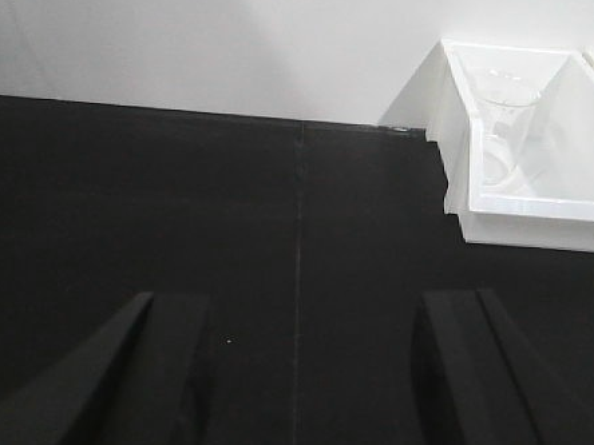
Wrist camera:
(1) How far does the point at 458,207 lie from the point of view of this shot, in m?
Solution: The camera is 0.613 metres from the point at 458,207.
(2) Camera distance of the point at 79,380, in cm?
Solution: 8.6 centimetres.
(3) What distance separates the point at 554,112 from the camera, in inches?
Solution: About 27.5 inches.
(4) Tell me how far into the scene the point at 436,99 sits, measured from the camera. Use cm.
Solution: Looks like 71.7 centimetres.
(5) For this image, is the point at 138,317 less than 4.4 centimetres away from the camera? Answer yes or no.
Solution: no
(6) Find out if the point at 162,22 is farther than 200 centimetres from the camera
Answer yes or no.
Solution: no
